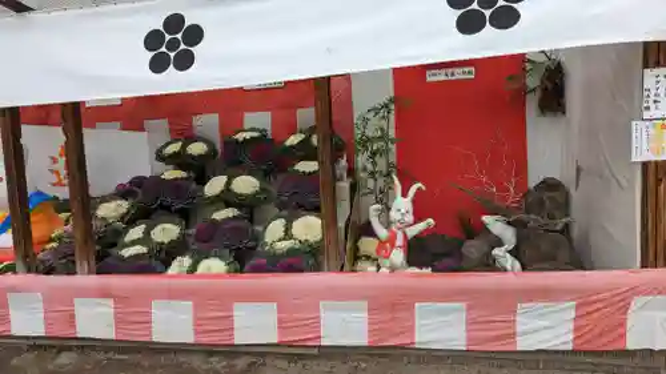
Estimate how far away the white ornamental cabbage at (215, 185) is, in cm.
493.0
